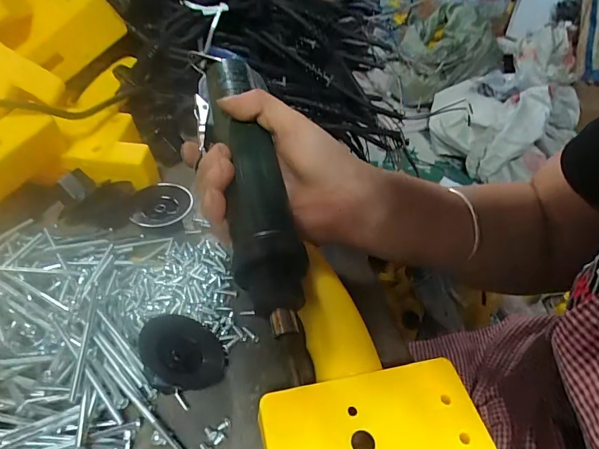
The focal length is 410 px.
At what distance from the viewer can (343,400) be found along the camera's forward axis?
7.54 inches

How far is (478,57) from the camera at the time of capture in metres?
2.159

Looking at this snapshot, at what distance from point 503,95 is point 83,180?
72.24 inches

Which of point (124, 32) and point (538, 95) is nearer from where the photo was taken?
point (124, 32)

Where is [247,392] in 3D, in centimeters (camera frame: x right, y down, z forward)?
(-3.0, 9.6, 23.8)

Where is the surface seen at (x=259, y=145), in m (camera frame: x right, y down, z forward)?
(-0.026, -0.051, 0.266)

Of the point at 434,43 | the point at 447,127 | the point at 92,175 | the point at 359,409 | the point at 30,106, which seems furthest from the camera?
the point at 434,43

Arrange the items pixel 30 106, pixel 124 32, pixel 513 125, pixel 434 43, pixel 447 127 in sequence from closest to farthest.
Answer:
1. pixel 30 106
2. pixel 124 32
3. pixel 513 125
4. pixel 447 127
5. pixel 434 43

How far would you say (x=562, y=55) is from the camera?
2060mm

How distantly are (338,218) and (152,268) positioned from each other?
135 mm

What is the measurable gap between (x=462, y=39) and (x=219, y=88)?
210.3cm

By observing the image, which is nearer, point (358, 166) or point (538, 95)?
point (358, 166)

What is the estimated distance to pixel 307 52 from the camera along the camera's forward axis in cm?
55.3

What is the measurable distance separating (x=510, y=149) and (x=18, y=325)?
1673 mm

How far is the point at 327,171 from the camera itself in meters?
0.269

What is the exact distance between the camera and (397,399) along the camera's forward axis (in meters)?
0.194

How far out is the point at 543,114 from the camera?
61.82 inches

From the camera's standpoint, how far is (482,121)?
5.386ft

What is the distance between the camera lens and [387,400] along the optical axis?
0.193 meters

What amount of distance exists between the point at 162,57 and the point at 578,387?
41.9cm

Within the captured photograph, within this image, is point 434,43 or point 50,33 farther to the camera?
point 434,43

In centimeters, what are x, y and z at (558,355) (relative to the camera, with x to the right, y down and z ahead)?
(15.0, 7.6, 23.9)

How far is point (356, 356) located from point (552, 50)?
2415mm
